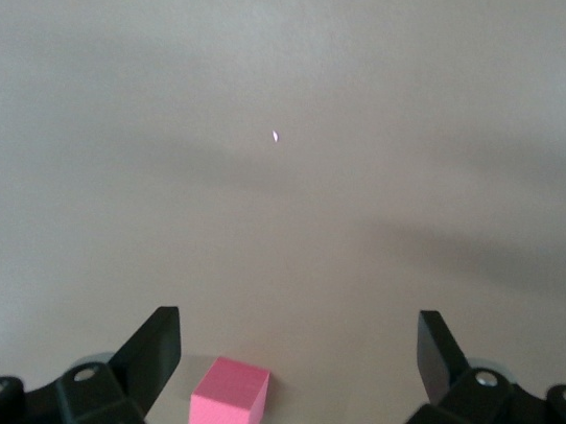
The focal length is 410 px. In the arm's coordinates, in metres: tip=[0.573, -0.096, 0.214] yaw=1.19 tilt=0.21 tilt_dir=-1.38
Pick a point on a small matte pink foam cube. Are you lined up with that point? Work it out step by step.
Small matte pink foam cube: pixel (230, 395)
Spot straight below the gripper: (354, 199)
Offset right in the picture ~ -0.118 m
Offset up in the picture ~ -0.192 m
Picture right, in the arm's axes = (cos(yaw), sin(yaw)) = (cos(1.19), sin(1.19)) = (0.372, 0.928)
Picture up, in the arm's axes = (-sin(yaw), cos(yaw)) = (-0.928, 0.372)
Move = offset right * picture right + offset up * picture up = -0.118 * (0.372, 0.928) + (-0.192) * (-0.928, 0.372) = (0.134, -0.181) m
New position = tip + move = (0.573, -0.096) + (0.134, -0.181) = (0.707, -0.277) m
Length of the move = sqrt(0.134**2 + (-0.181)**2) = 0.225 m
Lined up (within 0.02 m)? 0.225 >= 0.02, so no
